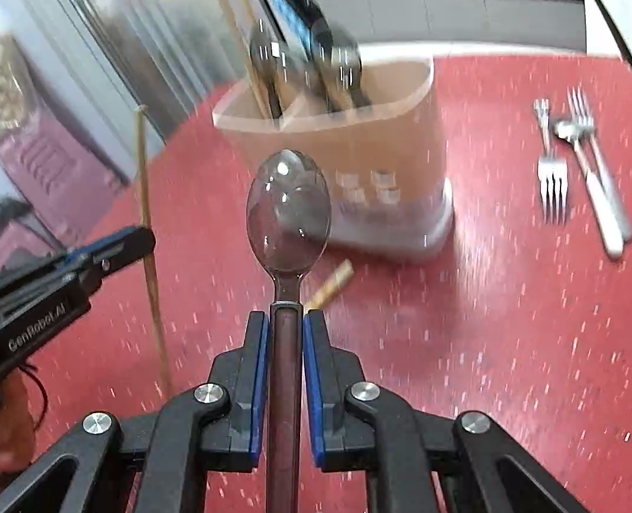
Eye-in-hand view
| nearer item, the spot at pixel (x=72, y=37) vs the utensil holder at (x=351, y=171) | utensil holder at (x=351, y=171) |
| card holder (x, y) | not found |
